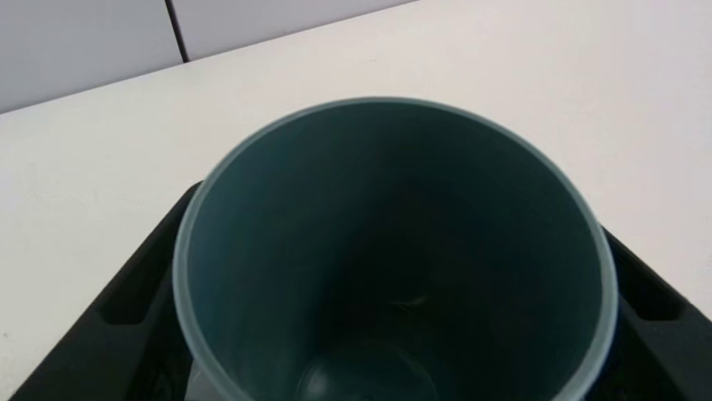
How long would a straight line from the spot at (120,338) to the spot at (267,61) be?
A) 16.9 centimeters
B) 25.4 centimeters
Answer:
B
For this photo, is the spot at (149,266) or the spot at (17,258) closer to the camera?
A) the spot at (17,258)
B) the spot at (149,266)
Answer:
B
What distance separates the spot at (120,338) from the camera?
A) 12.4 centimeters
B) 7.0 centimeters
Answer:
B
